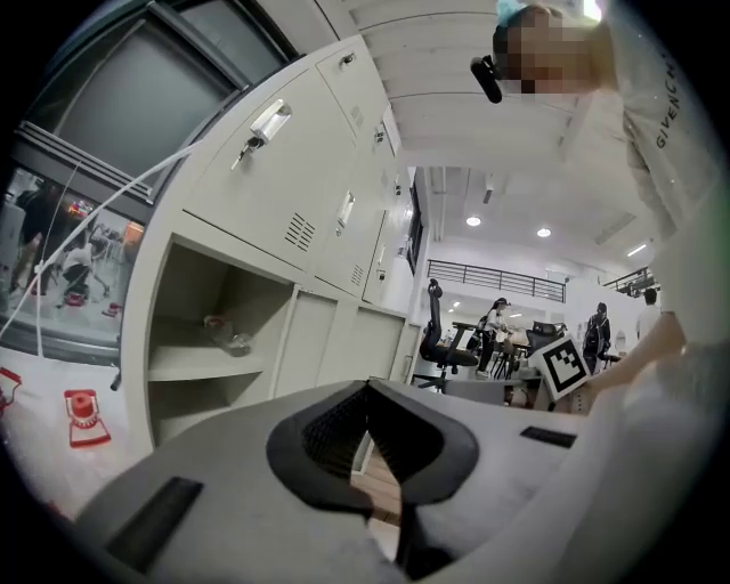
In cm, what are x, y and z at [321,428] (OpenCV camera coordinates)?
(-1.9, 5.8, 6.0)

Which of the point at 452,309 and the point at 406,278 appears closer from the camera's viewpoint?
the point at 406,278

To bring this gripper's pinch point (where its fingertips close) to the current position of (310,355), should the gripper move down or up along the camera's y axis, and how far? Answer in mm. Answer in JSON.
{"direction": "down", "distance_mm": 85}

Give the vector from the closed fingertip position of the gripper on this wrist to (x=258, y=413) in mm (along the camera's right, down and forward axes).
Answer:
(-53, -2, -54)

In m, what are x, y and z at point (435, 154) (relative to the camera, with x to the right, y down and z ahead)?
(0.725, -1.459, 1.463)

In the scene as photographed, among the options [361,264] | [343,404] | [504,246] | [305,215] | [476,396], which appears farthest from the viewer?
[504,246]

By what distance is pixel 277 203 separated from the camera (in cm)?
27.2

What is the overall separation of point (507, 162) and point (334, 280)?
212.0 centimetres

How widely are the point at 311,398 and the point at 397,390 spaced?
0.155ft

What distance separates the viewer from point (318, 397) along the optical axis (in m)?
0.078

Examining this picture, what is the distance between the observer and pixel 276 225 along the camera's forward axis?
282mm

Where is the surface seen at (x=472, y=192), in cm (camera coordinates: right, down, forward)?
(327.9, -309.2, 438.1)

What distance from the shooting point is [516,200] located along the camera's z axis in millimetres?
3916

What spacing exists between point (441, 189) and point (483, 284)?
3.904 meters

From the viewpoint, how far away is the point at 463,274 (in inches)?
247.38

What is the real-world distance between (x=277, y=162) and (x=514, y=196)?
6434mm

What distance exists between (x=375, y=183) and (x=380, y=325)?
0.556 meters

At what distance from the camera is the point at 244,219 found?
8.84 inches

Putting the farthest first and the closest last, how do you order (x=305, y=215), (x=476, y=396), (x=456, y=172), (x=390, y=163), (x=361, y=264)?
(x=456, y=172)
(x=390, y=163)
(x=361, y=264)
(x=305, y=215)
(x=476, y=396)

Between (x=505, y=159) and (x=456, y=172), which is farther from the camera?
(x=456, y=172)

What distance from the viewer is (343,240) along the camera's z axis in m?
0.490

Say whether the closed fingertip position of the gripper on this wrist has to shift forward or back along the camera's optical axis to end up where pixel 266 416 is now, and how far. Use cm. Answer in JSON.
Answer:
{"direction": "back", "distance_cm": 5.5}

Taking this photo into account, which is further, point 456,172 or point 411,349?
point 456,172

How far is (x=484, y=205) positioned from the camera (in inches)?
183.92

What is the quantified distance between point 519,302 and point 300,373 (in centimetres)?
787.7

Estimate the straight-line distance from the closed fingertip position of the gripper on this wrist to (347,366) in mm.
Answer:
266

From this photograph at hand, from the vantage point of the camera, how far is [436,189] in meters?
4.693
